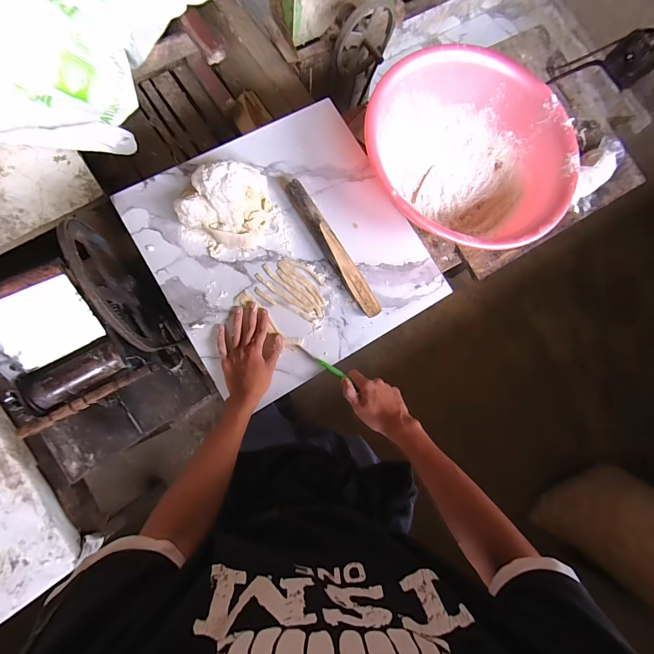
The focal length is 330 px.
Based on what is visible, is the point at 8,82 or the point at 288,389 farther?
the point at 8,82

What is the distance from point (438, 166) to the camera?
719 mm

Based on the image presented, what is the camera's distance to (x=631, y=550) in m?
1.185

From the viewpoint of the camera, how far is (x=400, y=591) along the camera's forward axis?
0.966 ft

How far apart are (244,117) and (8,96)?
57.0 cm

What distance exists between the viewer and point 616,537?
1.230 meters

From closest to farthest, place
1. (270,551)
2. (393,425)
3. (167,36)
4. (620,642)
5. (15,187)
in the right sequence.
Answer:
(620,642), (270,551), (393,425), (15,187), (167,36)

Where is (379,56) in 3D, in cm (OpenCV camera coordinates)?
(14.7, -75.3, 92.1)

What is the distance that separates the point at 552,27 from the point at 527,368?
175.2 cm

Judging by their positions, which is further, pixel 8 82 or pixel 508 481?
pixel 508 481

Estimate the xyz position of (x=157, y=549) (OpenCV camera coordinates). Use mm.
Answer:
(-157, 207, 308)

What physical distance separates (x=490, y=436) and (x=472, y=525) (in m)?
1.476

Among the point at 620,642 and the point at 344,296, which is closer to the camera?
the point at 620,642

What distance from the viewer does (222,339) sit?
60.2cm

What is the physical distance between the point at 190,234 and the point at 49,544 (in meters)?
0.734

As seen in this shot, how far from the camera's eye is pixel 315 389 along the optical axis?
1.274 meters

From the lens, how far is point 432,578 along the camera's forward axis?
298 mm

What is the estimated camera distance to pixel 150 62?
949 millimetres

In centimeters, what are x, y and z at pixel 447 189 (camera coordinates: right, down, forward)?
(26.2, -29.8, 71.7)

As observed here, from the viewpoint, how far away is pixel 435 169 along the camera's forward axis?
715mm

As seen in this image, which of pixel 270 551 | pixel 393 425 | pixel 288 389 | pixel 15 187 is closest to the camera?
pixel 270 551

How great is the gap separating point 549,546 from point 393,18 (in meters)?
1.832

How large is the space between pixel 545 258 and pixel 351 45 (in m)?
1.391
